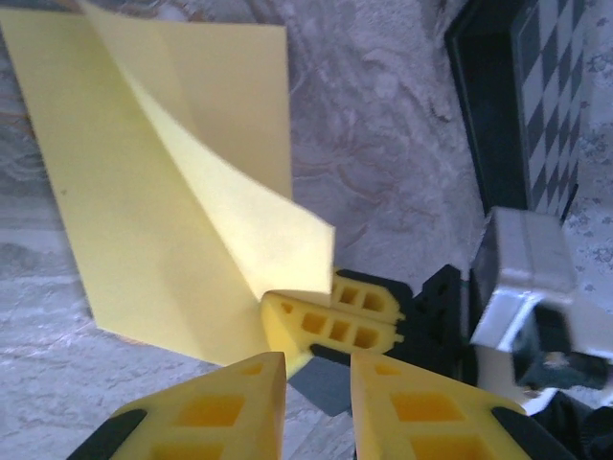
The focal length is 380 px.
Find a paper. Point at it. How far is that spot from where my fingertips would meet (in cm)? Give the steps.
Where the fingertips would meet: at (316, 372), depth ≈ 9.3 cm
Paper: at (160, 122), depth ≈ 13.0 cm
Forward = object depth − fingertip depth = 13.0 − 9.3 = 3.7 cm
Right of the fingertips ≈ -5.4 cm
Down from the fingertips ≈ -7.3 cm
Total distance = √(forward² + right² + down²) = √(3.7² + (-5.4)² + (-7.3)²) = 9.8 cm
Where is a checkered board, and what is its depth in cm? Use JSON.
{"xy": [550, 37], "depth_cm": 29.8}
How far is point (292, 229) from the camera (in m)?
0.15
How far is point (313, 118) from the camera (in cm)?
18.7
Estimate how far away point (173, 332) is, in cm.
15.5
